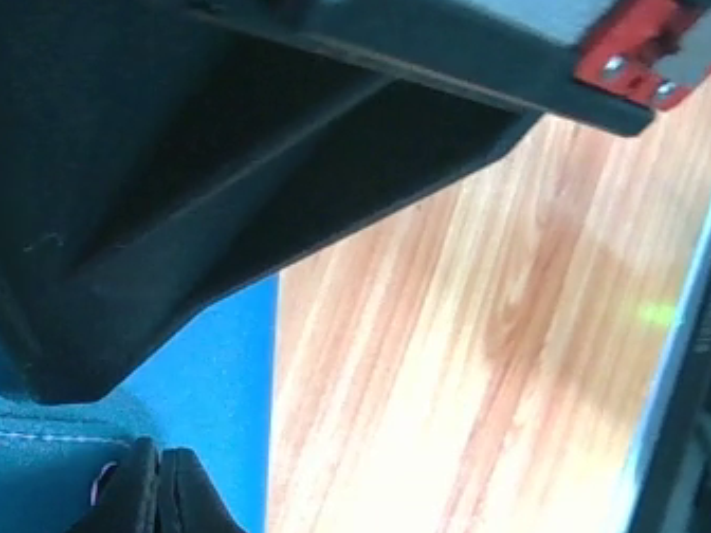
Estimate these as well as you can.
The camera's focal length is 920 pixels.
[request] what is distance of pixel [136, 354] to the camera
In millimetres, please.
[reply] About 123 millimetres from the camera.
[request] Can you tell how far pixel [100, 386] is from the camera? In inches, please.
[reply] 4.9 inches from the camera.
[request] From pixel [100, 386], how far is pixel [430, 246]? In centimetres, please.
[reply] Just about 11.7 centimetres.
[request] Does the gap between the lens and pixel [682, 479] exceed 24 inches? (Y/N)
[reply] N.
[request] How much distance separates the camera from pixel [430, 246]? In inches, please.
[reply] Depth: 9.0 inches.
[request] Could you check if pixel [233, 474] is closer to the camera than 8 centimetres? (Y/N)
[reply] N.
